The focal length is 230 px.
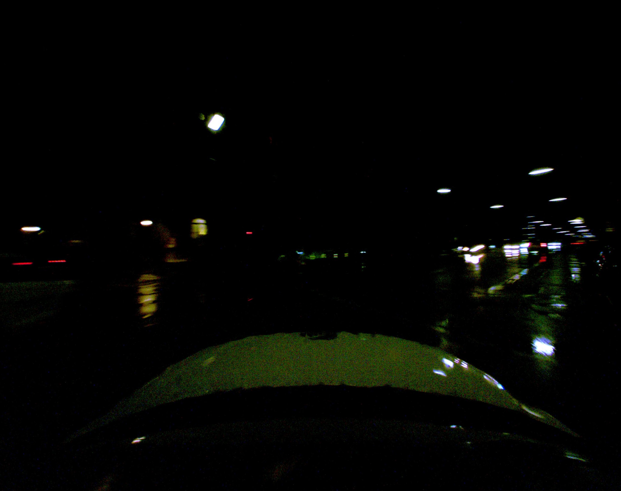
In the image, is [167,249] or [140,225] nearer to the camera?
[167,249]

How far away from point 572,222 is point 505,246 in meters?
50.7

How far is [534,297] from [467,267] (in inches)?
339

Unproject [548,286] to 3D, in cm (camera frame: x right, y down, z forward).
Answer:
(849, 151, 844)

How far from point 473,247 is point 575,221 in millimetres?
14092

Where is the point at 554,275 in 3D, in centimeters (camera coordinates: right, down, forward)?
(1113, 146, 1082)

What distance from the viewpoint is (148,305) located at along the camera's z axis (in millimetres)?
6036

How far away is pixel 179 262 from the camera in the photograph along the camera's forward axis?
2182 cm

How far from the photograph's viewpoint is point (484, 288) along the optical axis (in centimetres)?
790

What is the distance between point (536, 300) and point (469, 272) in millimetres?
5719

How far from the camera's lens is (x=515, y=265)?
15.2m

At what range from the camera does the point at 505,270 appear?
12886 mm

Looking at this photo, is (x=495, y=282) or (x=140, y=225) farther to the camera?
(x=140, y=225)

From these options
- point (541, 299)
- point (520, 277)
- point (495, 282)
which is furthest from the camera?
point (520, 277)

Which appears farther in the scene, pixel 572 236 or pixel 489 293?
pixel 572 236

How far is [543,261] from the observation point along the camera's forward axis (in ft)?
112

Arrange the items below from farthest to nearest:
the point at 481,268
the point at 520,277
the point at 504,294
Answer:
the point at 481,268, the point at 520,277, the point at 504,294

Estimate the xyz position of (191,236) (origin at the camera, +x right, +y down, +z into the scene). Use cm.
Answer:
(-1236, -74, 2320)

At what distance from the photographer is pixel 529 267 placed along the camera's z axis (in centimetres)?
1478

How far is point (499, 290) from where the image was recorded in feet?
24.9

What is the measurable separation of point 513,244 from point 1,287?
66.9 metres

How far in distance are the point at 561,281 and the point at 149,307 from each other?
14.6 metres

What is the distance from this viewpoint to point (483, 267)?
550 inches
